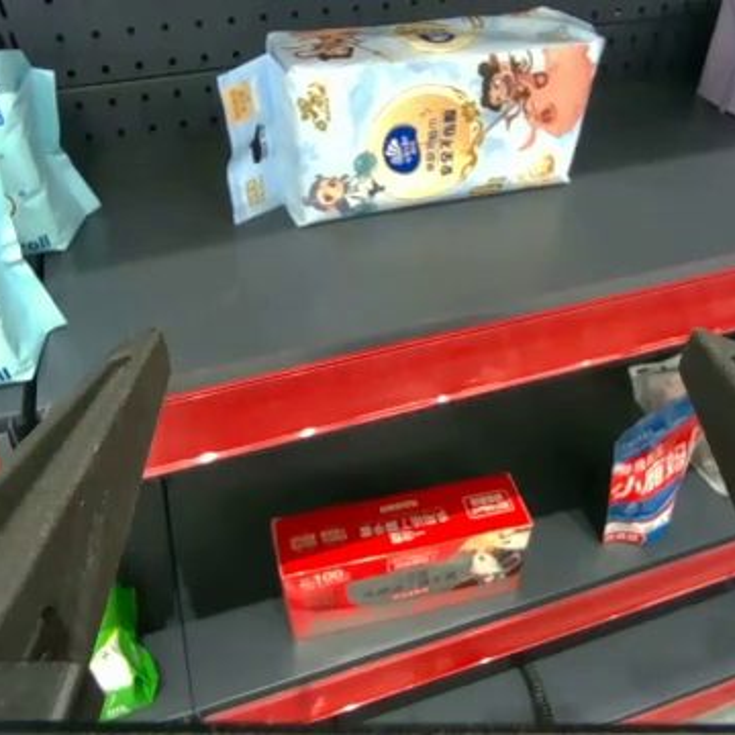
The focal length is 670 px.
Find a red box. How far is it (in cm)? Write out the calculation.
Position in the image: (401, 554)
Endpoints: (283, 579), (529, 530)
Size in the image = √((529 - 283)² + (579 - 530)²) = 251 px
Real size ≈ 23.4 cm
Depth = focal length · real size / size in the image = 670 · 23.4 / 251 = 62.5 cm
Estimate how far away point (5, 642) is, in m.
0.07
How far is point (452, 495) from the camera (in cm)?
65.5
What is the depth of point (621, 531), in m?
0.74
